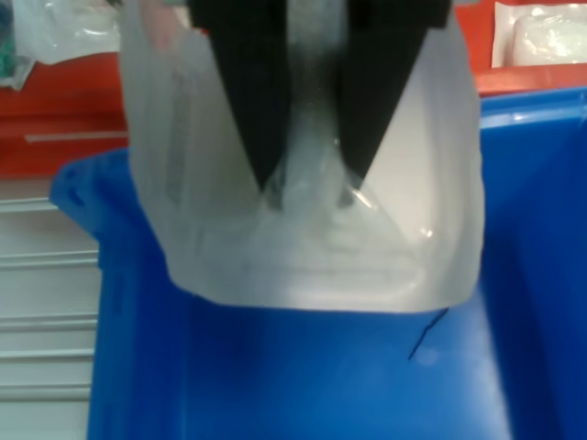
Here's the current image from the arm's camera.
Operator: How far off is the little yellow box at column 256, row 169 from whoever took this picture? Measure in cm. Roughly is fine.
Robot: There isn't a little yellow box in this view.
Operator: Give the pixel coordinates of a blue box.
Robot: column 322, row 384
